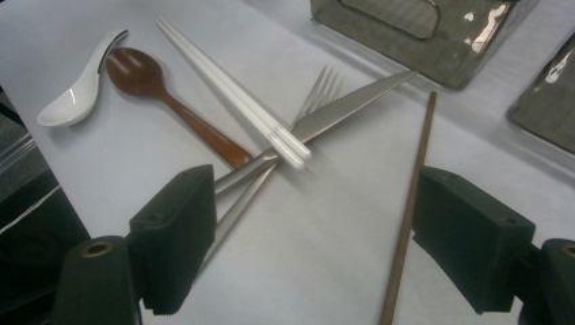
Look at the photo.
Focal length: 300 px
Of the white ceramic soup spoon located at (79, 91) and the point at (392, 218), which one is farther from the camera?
the white ceramic soup spoon located at (79, 91)
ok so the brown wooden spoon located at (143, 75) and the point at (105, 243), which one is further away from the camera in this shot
the brown wooden spoon located at (143, 75)
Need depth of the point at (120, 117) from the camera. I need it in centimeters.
around 25.9 cm
